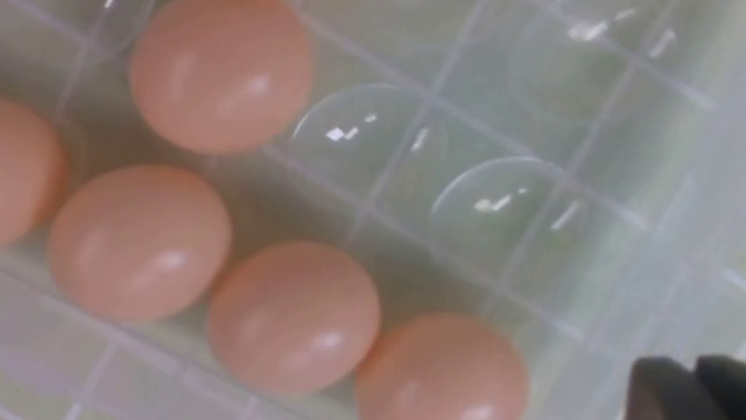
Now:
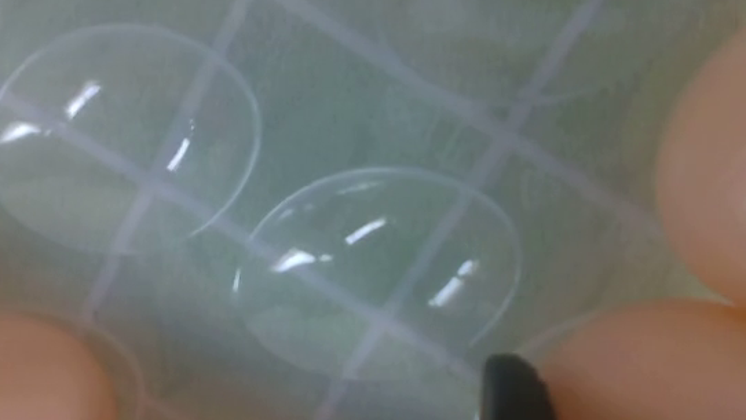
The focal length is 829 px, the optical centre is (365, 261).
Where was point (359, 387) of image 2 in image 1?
[82, 92]
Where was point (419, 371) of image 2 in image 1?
[117, 78]
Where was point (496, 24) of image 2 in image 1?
out of view
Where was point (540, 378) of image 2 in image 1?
on the gripper
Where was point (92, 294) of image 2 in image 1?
out of view
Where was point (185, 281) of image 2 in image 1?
out of view
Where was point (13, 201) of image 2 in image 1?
out of view
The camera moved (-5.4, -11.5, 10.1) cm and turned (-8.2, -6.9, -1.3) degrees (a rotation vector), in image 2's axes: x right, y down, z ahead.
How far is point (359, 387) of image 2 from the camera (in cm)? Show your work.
Same point in image 1: (82, 92)
Lens distortion: small
With the camera's turn undone = (82, 92) rotated by (8.2, 6.9, 1.3) degrees = (186, -34)
Parallax in y = -34 − 387 = -421 px
Pixels from centre = -34 − 261 = -295 px
Depth = (focal length × move down − pixels from centre × move ahead) / parallax = (829 × (-11.5) − (-295) × 10.1) / (-421) = (-9533.5 − (-2979.5)) / (-421) = -6554 / (-421) = 15.6 cm
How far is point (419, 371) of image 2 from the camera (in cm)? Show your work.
Same point in image 1: (117, 78)
Lens distortion: small
With the camera's turn undone = (117, 78) rotated by (8.2, 6.9, 1.3) degrees = (220, -49)
Parallax in y = -49 − 371 = -420 px
Pixels from centre = -49 − 261 = -310 px
Depth = (focal length × move down − pixels from centre × move ahead) / parallax = (829 × (-11.5) − (-310) × 10.1) / (-420) = (-9533.5 − (-3131)) / (-420) = -6402.5 / (-420) = 15.2 cm
